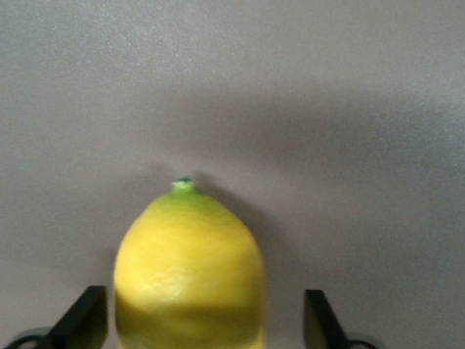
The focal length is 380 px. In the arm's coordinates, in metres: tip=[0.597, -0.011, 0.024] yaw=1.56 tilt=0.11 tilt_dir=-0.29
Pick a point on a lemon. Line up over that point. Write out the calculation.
Lemon: pixel (189, 297)
Where the gripper would land: (205, 311)
Gap right in the picture ≈ -0.002 m
Gap up in the picture ≈ 0.025 m
Picture right, in the arm's axes = (cos(yaw), sin(yaw)) = (cos(1.56), sin(1.56)) = (0.011, 1.000)
Picture up, in the arm's axes = (-sin(yaw), cos(yaw)) = (-1.000, 0.011)
Move = gap right × picture right + gap up × picture up = -0.002 × (0.011, 1.000) + 0.025 × (-1.000, 0.011) = (-0.025, -0.002) m
New position = tip + move = (0.597, -0.011) + (-0.025, -0.002) = (0.572, -0.013) m
Length of the move = √((-0.025)² + (-0.002)²) = 0.025 m
Already lined up (within 0.02 m)? 0.025 ≥ 0.02, so no
